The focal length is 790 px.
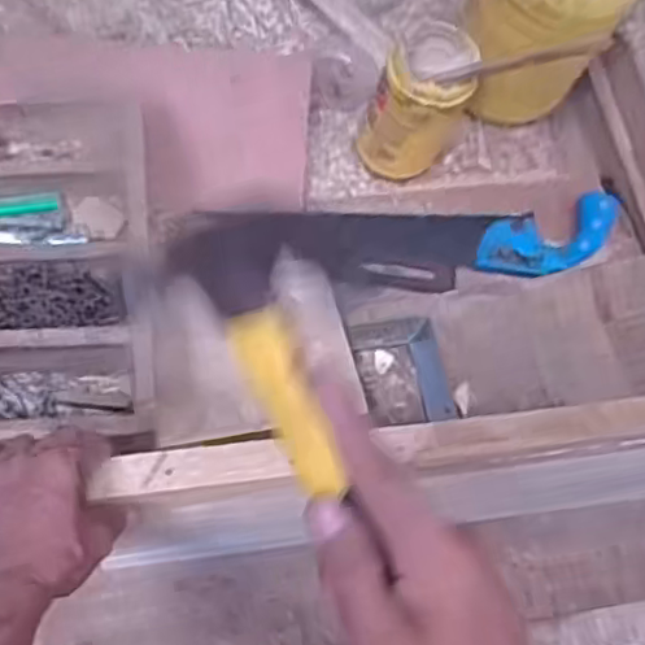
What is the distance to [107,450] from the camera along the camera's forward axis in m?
0.53

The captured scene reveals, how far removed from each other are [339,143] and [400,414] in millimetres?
347

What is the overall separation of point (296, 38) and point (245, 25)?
0.06 metres

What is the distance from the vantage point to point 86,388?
0.70 meters

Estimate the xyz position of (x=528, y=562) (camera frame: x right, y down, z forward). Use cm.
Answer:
(19.6, 23.6, 78.0)

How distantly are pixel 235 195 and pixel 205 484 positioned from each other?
0.44 meters

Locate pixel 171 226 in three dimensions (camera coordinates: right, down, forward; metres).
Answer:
(-0.150, -0.090, 0.781)

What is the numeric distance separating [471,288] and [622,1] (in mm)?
297

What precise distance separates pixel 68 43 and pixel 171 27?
4.90 inches

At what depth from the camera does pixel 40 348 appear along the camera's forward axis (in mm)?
658

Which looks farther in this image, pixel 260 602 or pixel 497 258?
pixel 497 258

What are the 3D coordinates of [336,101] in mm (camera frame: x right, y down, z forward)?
(7, -250, 1006)

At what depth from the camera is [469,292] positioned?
3.008 feet

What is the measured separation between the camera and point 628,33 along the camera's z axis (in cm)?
113.0

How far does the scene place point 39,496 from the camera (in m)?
0.46

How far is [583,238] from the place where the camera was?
967 mm

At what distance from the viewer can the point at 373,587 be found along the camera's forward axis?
0.33 m

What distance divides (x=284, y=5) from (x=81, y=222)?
1.396ft

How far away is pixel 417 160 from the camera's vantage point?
96.6cm
